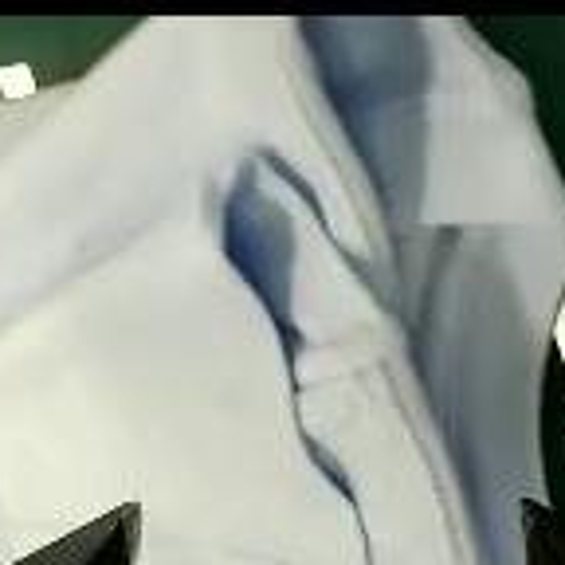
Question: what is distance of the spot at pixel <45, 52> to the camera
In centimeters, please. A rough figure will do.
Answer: 28 centimeters

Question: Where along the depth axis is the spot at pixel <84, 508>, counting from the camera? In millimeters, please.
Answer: 315 millimeters

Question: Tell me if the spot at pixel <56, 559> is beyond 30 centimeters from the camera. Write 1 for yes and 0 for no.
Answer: 0

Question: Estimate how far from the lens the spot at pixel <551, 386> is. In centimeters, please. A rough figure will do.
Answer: 22 centimeters

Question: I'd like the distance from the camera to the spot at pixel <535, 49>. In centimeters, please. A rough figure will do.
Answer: 20 centimeters

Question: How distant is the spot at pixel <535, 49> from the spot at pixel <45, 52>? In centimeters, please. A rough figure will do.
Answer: 15 centimeters

